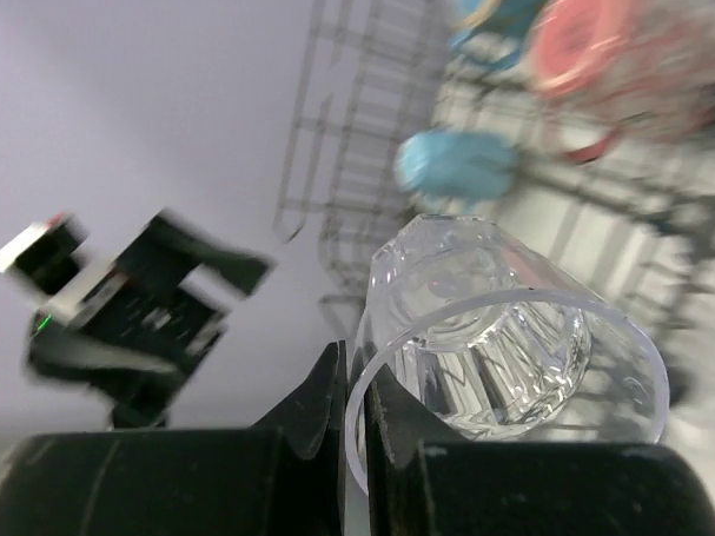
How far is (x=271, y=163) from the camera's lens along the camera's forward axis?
74.0cm

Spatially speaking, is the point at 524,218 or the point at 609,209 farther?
the point at 524,218

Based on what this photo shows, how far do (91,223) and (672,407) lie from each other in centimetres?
74.7

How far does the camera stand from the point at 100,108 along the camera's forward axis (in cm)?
62.8

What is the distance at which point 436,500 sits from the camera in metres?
0.03

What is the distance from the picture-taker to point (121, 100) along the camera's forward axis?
63.2cm

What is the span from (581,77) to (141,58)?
56.1 cm

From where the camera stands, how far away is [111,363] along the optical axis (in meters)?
0.31

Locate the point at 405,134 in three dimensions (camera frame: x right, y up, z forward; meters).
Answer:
(0.077, 0.211, 0.741)

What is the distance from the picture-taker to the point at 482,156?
0.49 meters

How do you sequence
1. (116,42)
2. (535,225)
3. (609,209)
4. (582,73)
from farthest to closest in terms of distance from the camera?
(116,42)
(535,225)
(609,209)
(582,73)

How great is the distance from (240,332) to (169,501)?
851mm

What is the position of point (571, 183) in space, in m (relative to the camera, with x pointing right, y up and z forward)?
(0.231, 0.091, 0.497)

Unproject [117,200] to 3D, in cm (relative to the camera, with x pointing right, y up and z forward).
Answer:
(-35.5, 9.9, 68.4)

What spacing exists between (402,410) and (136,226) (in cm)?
71.7

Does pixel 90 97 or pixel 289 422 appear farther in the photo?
pixel 90 97

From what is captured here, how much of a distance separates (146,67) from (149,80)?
1.6 cm

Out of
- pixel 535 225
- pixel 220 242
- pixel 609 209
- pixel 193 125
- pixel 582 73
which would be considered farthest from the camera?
pixel 220 242

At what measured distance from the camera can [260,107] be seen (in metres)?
0.70

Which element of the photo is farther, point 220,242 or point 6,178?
point 220,242

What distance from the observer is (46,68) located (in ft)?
1.92

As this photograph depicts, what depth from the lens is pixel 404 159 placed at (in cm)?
53.3

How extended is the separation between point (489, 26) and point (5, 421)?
931mm
